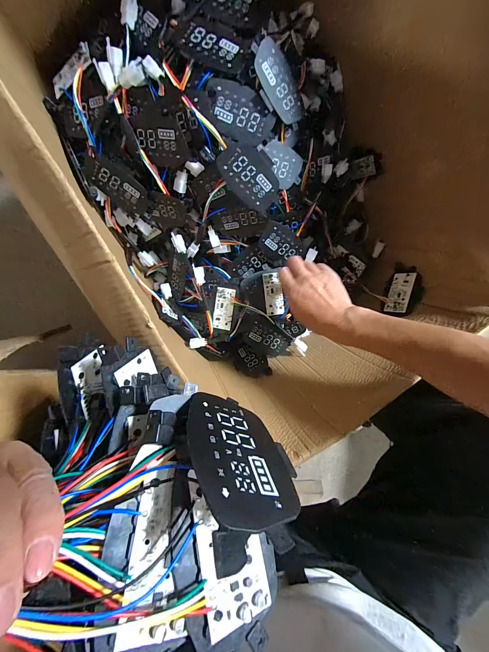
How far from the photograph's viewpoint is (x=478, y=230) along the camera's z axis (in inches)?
16.72

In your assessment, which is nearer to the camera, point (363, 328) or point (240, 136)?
point (363, 328)

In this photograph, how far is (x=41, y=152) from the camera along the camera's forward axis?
0.641 feet

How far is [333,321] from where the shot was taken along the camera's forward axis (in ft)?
1.31

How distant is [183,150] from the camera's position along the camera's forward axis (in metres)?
0.41

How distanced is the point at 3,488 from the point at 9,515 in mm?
12

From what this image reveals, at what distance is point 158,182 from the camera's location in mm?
448

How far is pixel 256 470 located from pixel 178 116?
46.3cm

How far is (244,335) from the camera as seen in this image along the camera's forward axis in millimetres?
560

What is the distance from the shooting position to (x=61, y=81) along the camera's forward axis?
1.404 feet

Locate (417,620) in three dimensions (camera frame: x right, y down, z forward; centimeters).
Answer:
(20.7, 35.1, 33.3)

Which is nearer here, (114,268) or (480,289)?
(114,268)

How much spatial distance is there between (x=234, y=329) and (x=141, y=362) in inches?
13.54

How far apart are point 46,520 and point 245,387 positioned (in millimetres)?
402

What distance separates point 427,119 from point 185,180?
1.336 ft

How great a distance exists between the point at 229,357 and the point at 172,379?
14.76 inches

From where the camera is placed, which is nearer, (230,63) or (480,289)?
(230,63)

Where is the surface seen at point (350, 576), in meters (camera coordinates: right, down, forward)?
(0.145, 0.345, 0.385)

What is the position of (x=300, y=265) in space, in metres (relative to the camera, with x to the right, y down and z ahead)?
(0.089, -0.097, 0.449)

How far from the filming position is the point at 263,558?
0.17m

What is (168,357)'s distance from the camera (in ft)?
0.89

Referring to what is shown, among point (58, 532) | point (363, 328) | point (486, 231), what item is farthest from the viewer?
point (486, 231)

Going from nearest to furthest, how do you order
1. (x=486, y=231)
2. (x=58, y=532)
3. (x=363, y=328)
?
1. (x=58, y=532)
2. (x=363, y=328)
3. (x=486, y=231)
